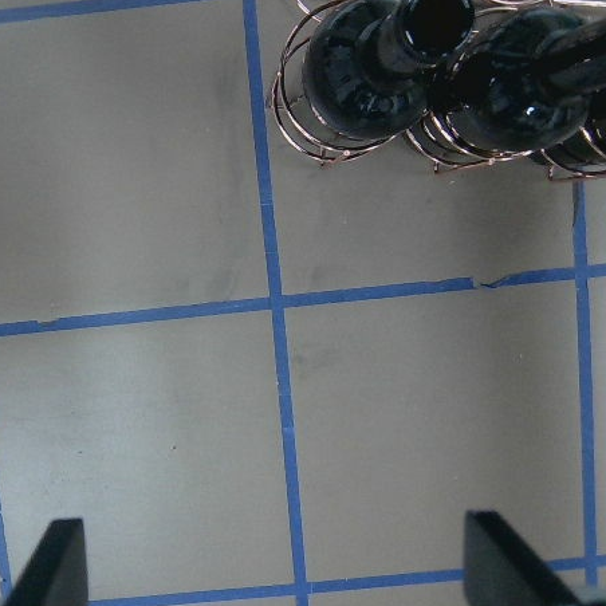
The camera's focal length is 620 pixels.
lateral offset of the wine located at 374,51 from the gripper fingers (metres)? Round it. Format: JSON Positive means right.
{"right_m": 0.06}
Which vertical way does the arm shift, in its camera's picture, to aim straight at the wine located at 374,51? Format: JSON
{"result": "up"}
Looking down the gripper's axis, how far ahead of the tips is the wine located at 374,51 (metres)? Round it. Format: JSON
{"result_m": 0.13}
